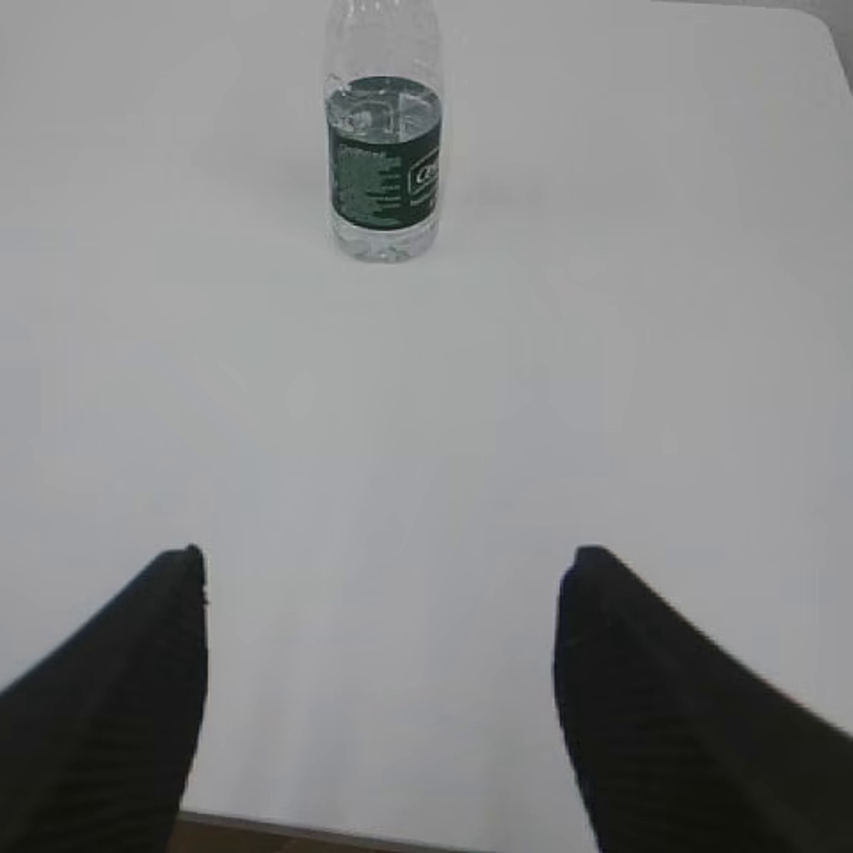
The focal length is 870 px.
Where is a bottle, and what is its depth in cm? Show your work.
Location: (382, 143)
Edges: (327, 131), (441, 131)
Apparent size = 441 − 327 = 114 px
Physical size ≈ 5.6 cm
Depth = focal length × physical size ÷ apparent size = 870 × 5.6 ÷ 114 = 42.7 cm
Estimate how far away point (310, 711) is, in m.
0.331
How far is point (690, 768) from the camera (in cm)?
7.4
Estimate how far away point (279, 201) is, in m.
0.517
